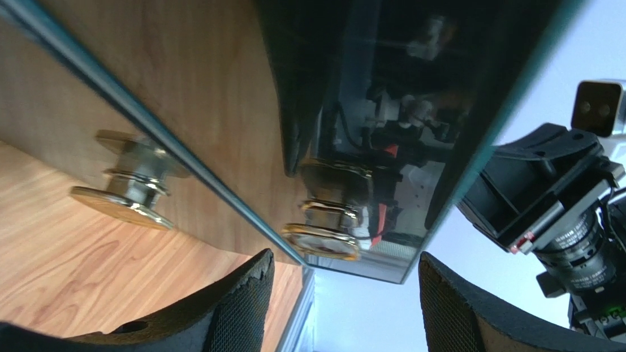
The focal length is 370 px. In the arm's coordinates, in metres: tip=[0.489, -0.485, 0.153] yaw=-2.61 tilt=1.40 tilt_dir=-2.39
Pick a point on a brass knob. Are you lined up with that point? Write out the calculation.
Brass knob: pixel (323, 230)
Going straight down, the gripper lands at: (69, 215)
Offset right in the image ≈ -0.008 m, after correcting for the viewing angle (in raw pixels, the point is right of the landing spot)
Offset up in the image ≈ 0.018 m, after correcting for the viewing angle (in raw pixels, the point is below the landing spot)
Image right, in the arm's axes = (cos(yaw), sin(yaw)) = (cos(-2.61), sin(-2.61)) = (-0.862, -0.507)
Image up, in the arm's axes = (-sin(yaw), cos(yaw)) = (0.507, -0.862)
Move = offset right * image right + offset up * image up = -0.008 * (-0.862, -0.507) + 0.018 * (0.507, -0.862) = (0.016, -0.011) m
Goal = tip + move = (0.489, -0.485) + (0.016, -0.011) = (0.505, -0.496) m
Length of the move = sqrt(0.016^2 + (-0.011)^2) = 0.019 m
Lined up (within 0.02 m)? 0.019 < 0.02, so yes
